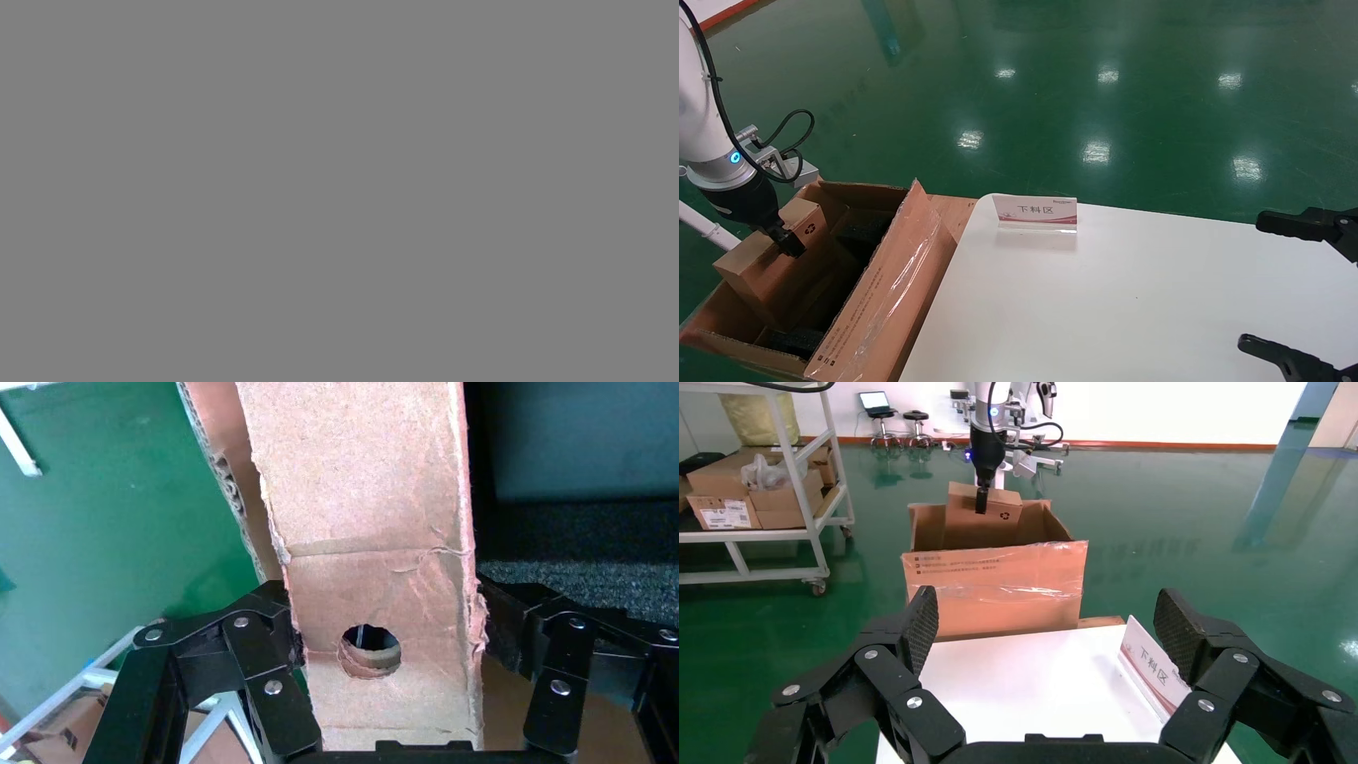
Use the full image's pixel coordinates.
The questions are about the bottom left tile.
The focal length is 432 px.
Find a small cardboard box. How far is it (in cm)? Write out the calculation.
Location: (360, 454)
Endpoints: (272, 537), (472, 517)
Size in pixels = sqrt((472 - 272)**2 + (537 - 517)**2) = 201 px
Real size ~ 5.6 cm
Distance from the camera = focal length * real size / size in pixels = 432 * 5.6 / 201 = 12.0 cm
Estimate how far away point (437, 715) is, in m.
0.14
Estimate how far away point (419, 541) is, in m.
0.12
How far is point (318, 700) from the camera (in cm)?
14.4
